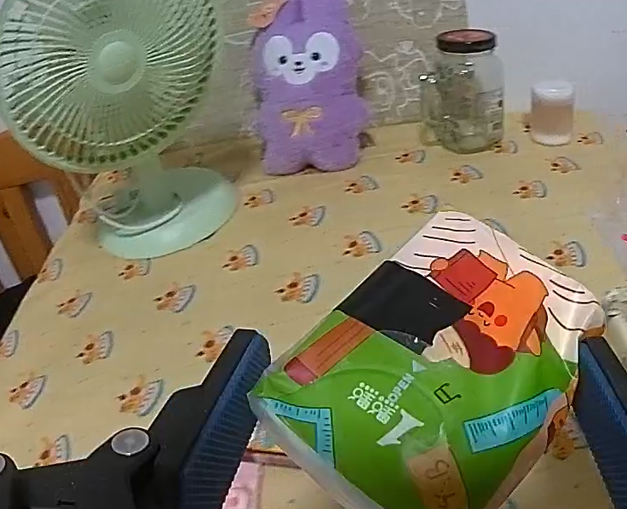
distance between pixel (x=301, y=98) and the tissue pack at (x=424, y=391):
52.9 centimeters
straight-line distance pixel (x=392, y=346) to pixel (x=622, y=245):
7.4 centimeters
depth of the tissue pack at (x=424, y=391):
10.2 centimeters
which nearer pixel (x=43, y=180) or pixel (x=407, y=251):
Pixel (x=407, y=251)
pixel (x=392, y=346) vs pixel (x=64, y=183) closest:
Pixel (x=392, y=346)
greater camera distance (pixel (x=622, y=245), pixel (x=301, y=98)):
Pixel (x=301, y=98)
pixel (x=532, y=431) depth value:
9.7 centimeters
